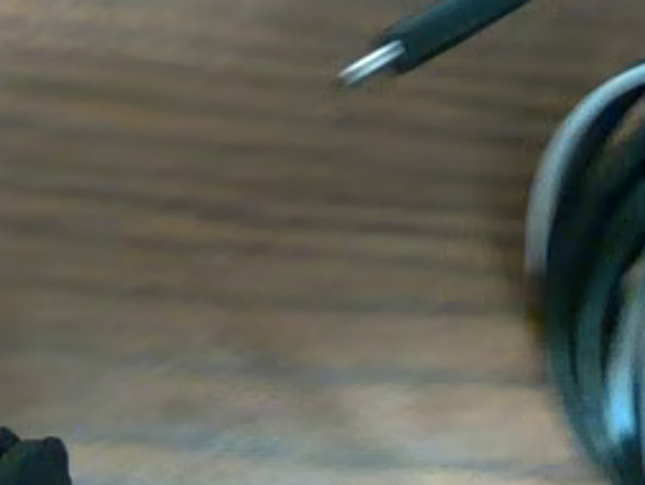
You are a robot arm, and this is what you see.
i need the depth for the spot at 511,149
Use cm. 15.8 centimetres
Find the distance between the spot at 345,447 and the camera. Use cm. 15.2 centimetres
Estimate the distance between the camera and the spot at 340,470. Use cm. 15.2 centimetres
Which sits further from the lens, the spot at 597,179 or the spot at 212,297? the spot at 212,297
How far does the camera sit from the spot at 98,450? Use cm. 14.8 centimetres
Give the depth of the spot at 161,264 relative to the camera. Use cm. 15.0 centimetres
distance from the spot at 98,450 to the spot at 511,149? Use cm. 9.1 centimetres
